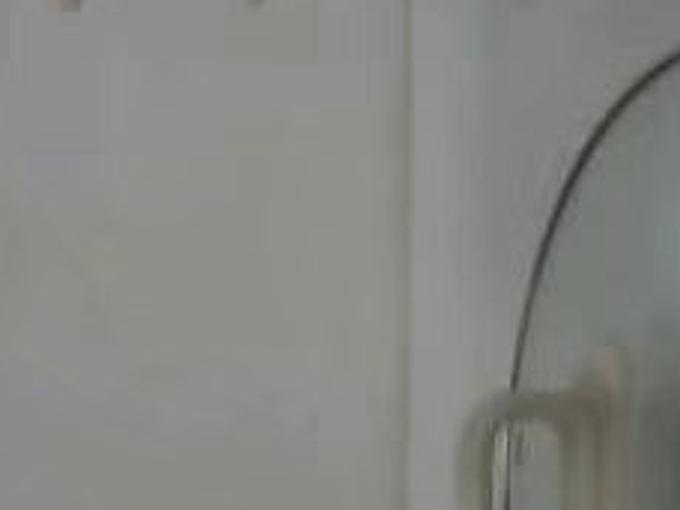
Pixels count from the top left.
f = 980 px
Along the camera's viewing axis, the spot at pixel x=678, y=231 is 12 inches out.
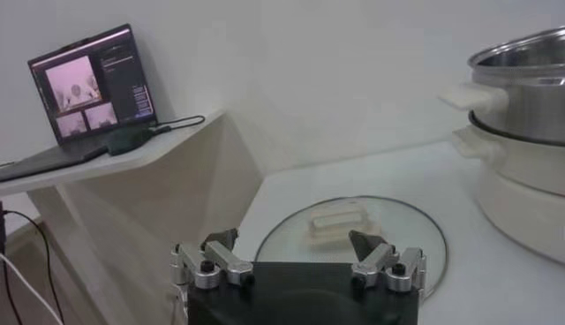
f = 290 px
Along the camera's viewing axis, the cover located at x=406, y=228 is 18 inches out.
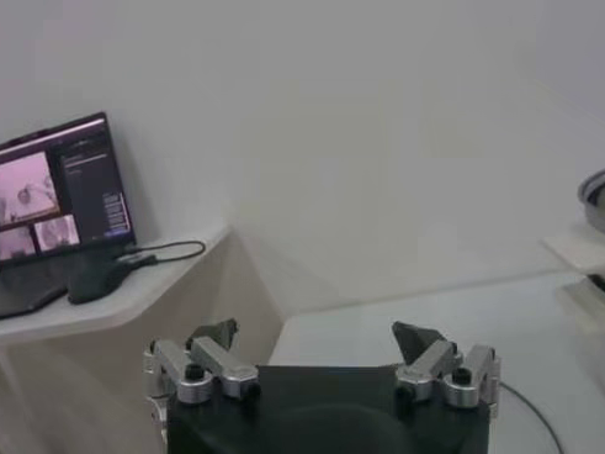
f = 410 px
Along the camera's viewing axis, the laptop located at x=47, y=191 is 31 inches out.
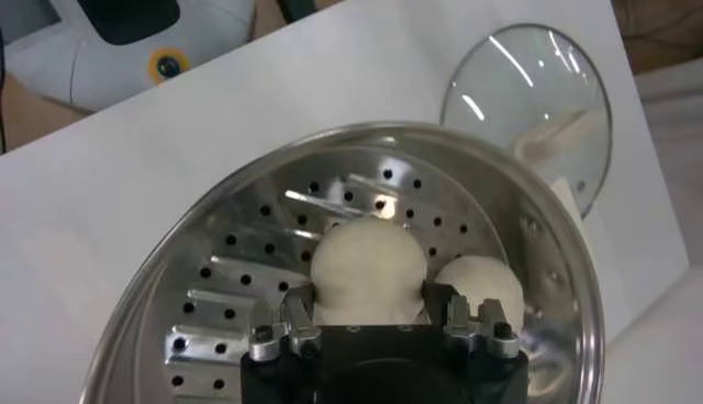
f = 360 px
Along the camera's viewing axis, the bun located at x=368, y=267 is 9 inches out.
